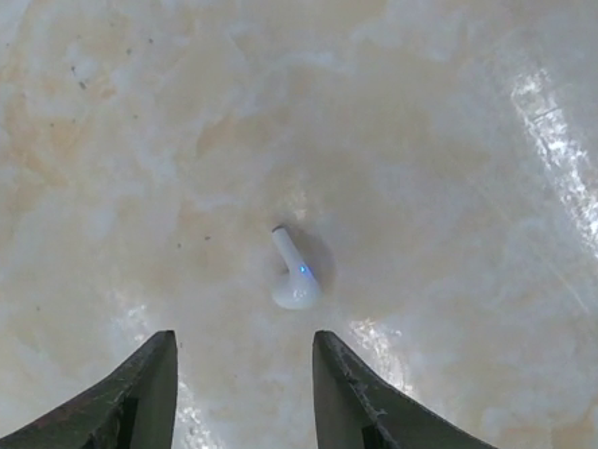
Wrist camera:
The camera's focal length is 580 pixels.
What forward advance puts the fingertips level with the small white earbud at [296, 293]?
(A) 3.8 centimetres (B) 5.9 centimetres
(B)
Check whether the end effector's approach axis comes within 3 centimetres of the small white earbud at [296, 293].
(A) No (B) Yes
(A)
